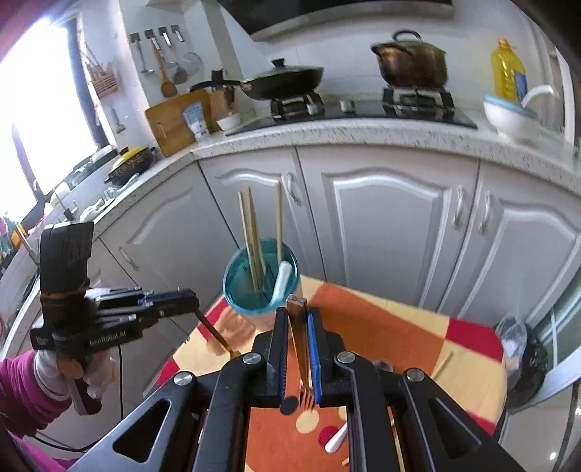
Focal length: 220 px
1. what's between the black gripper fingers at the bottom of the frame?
A brown, wooden-looking utensil held upright between the fingertips.
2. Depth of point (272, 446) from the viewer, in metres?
0.24
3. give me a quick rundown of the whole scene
It's a kitchen with pale grey cabinets, a speckled countertop and cookware on a stove. Below is a surface with an orange, cream and red patterned covering, with a teal container of utensils and a few loose utensils on it. On the left, someone in a pink sleeve and a light glove is holding a black gripper device.
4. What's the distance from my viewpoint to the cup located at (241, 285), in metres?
0.36
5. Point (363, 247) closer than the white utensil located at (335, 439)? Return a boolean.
false
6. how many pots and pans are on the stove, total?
There are two, a dark frying pan and a brown pot.
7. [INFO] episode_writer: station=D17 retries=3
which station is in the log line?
The station is D17.
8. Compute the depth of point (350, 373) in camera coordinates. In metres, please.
0.07
